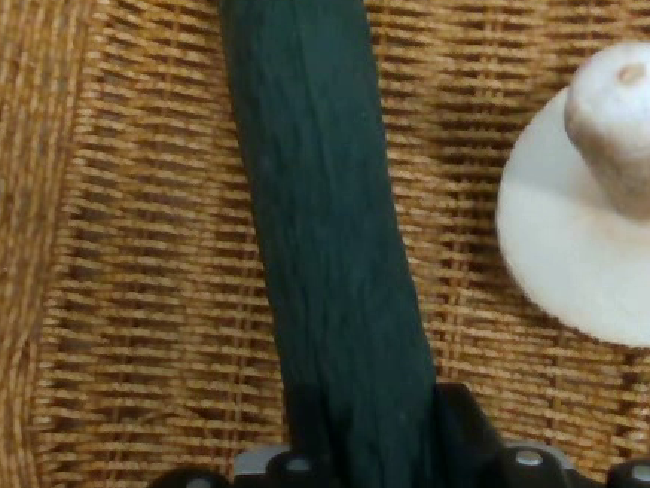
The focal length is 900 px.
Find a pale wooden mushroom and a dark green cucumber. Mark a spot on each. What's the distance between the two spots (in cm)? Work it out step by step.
Pale wooden mushroom: pixel (628, 186), depth ≈ 19.0 cm
Dark green cucumber: pixel (330, 244), depth ≈ 19.0 cm
Gap in the image plane ≈ 6.3 cm
Depth gap = 19.0 − 19.0 = 0.0 cm
Total distance = √(gap in the image plane² + depth gap²) = √(6.3² + 0.0²) = 6.3 cm
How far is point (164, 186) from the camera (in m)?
0.262
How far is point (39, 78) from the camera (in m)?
0.262
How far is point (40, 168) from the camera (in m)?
0.261
